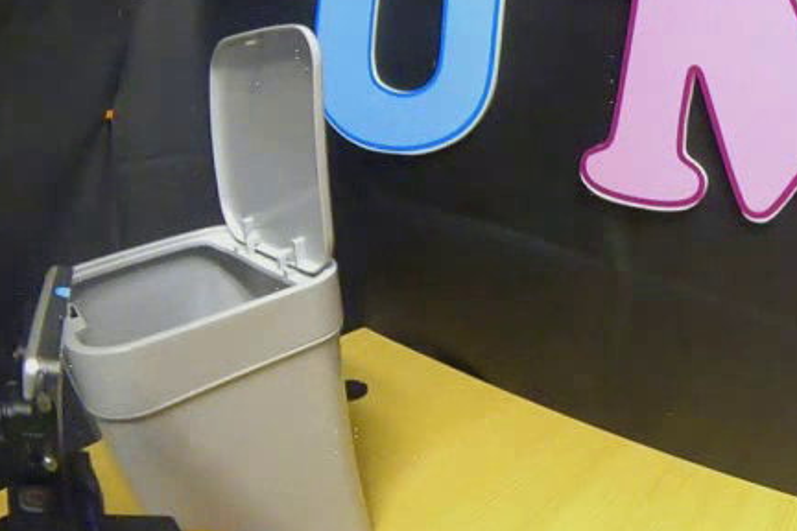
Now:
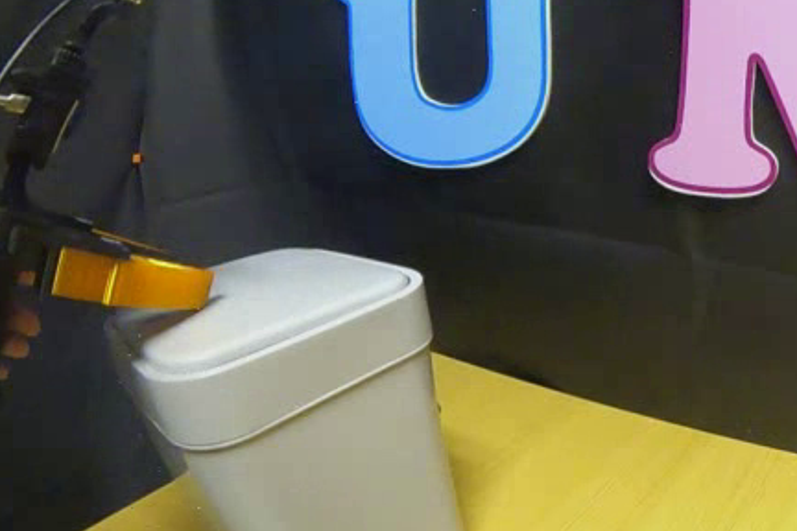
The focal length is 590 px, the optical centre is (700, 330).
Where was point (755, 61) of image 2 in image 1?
[694, 73]
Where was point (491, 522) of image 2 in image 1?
[397, 512]
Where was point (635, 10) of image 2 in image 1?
[587, 11]
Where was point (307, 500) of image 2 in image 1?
[213, 478]
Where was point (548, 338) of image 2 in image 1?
[477, 331]
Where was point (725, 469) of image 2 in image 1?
[634, 477]
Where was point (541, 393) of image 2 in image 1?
[467, 384]
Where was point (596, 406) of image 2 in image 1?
[519, 402]
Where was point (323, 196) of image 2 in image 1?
hidden
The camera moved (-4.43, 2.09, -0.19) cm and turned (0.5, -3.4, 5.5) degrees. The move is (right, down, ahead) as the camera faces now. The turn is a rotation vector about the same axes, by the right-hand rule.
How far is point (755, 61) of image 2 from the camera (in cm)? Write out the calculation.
In image 1: (694, 73)
Lens distortion: too large to triangulate
Depth by eye ~ 43.0 cm
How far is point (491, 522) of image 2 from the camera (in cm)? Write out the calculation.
In image 1: (397, 512)
Lens distortion: too large to triangulate
Depth by eye ~ 51.1 cm
